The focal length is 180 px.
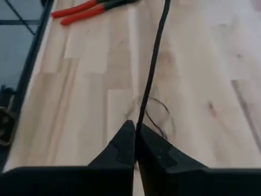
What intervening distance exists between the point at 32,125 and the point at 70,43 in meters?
0.182

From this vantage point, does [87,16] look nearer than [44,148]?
No

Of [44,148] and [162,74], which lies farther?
[162,74]

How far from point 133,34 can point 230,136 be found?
0.263 m

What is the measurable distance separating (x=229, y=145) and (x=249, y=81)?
13.9cm

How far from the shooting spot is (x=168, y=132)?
27.2 centimetres

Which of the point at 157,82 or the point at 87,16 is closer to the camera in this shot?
the point at 157,82

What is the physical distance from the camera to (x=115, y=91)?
11.88 inches

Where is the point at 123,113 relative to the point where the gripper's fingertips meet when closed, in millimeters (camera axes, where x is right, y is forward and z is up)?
(-15, 173, -5)

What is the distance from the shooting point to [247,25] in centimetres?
41.3

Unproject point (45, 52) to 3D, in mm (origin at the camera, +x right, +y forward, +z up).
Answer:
(-168, 336, 90)

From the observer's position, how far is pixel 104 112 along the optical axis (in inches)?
11.06

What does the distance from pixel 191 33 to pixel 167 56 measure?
0.299 ft

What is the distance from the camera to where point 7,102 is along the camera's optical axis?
0.250 metres

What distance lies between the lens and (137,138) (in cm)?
8.9

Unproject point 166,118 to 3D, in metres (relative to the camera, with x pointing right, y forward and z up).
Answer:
(0.057, 0.283, -0.033)

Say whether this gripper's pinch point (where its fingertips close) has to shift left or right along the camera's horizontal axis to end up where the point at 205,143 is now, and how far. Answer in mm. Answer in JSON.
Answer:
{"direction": "right", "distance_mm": 107}

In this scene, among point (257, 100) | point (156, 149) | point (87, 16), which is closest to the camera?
point (156, 149)

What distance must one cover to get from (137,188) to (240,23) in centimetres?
41.9

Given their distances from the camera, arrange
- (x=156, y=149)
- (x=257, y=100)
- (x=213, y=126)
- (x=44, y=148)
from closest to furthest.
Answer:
(x=156, y=149) < (x=44, y=148) < (x=213, y=126) < (x=257, y=100)

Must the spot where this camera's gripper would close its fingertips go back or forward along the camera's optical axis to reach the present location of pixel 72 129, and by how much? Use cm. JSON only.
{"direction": "forward", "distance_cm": 15.3}

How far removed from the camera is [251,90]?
1.059 feet

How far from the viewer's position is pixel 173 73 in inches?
12.99

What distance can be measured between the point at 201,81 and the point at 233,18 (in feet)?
0.700

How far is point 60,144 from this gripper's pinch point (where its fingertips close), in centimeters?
18.2

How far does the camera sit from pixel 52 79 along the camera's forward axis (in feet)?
1.002

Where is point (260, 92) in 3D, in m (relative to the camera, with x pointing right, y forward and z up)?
(0.227, 0.321, 0.009)
